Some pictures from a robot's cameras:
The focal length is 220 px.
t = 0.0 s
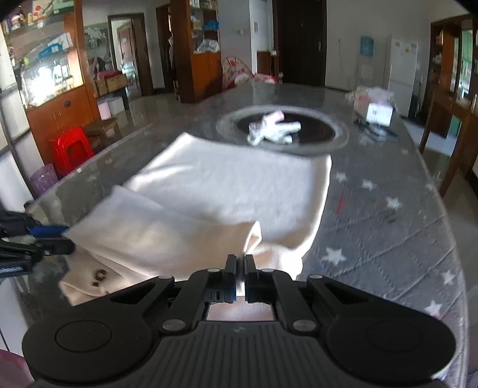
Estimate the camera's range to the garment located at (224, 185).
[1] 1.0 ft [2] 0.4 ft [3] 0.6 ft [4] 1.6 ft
1
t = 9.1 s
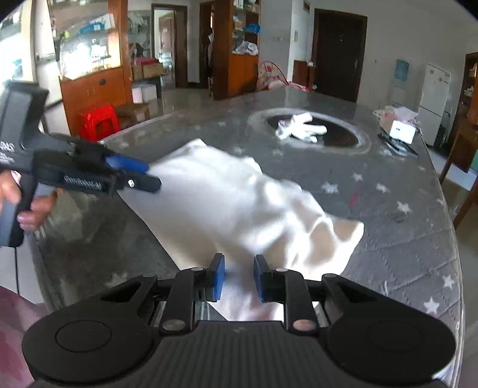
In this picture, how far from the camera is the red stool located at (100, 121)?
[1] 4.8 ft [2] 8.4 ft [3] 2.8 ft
1
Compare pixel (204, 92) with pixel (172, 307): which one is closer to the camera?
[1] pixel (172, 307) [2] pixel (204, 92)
1
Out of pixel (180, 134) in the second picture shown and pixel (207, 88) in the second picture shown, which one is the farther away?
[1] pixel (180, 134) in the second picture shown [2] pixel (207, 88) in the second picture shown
2
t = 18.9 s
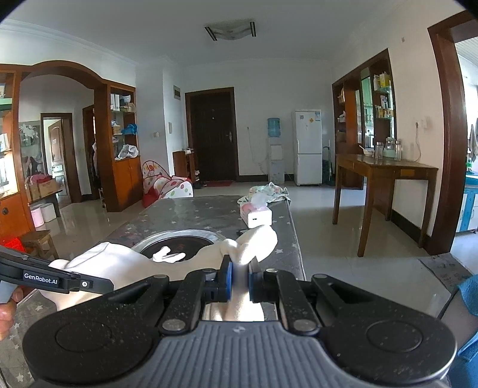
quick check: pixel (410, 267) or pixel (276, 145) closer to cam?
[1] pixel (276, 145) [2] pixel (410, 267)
2
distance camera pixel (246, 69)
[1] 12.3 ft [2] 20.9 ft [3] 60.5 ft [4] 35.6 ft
1
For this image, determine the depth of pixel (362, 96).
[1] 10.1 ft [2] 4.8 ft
1
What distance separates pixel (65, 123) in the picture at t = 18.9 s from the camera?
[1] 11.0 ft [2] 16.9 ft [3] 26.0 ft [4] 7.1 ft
1
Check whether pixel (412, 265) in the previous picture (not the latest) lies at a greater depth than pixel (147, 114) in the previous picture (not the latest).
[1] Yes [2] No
2
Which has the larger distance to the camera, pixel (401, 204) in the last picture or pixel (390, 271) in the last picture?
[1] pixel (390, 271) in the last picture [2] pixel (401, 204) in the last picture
2
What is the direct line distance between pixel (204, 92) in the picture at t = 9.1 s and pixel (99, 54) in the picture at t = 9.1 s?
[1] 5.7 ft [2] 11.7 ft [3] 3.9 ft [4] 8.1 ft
4
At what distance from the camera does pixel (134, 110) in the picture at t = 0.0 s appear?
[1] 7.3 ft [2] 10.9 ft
2
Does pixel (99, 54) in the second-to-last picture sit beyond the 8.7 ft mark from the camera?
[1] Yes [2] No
2
